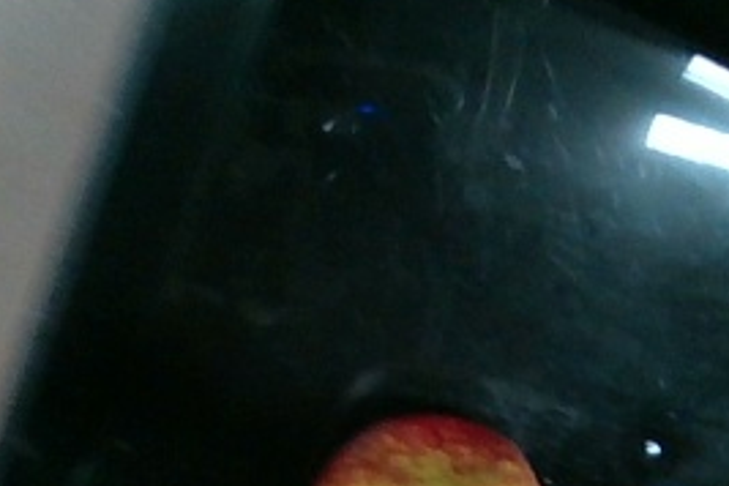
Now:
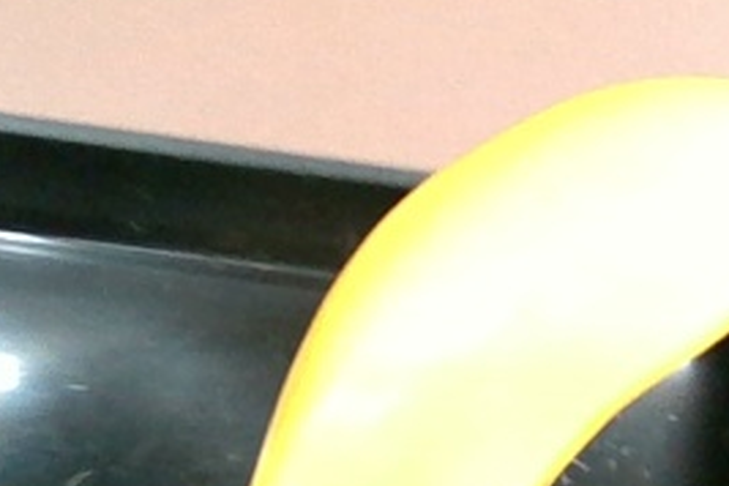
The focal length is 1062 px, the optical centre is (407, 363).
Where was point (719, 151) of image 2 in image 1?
out of view
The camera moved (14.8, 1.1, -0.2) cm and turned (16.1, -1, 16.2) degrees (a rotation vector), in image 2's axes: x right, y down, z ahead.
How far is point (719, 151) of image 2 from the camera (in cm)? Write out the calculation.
In image 1: out of view, so can't triangulate
Depth ≈ 12.5 cm
